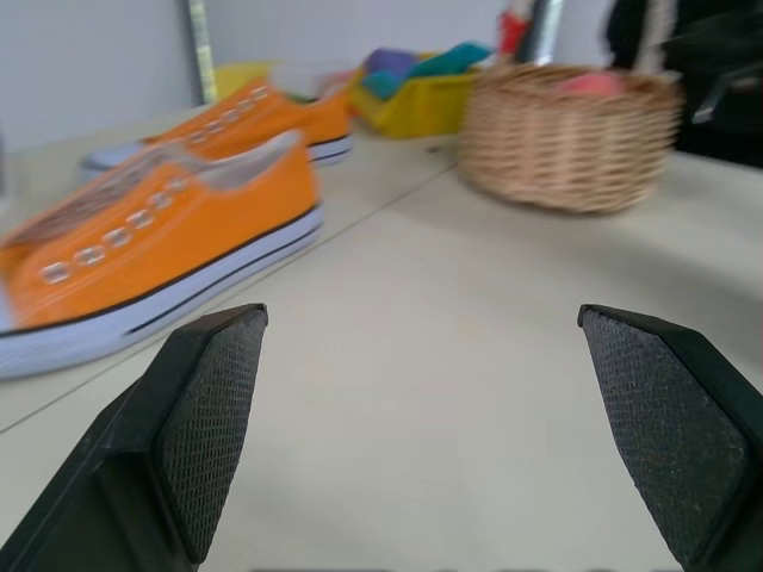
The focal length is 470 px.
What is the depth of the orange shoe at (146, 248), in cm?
29.7
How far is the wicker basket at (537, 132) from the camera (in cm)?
43.3
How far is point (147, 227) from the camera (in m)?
0.28
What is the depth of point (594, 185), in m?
0.41
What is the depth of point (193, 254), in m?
0.30
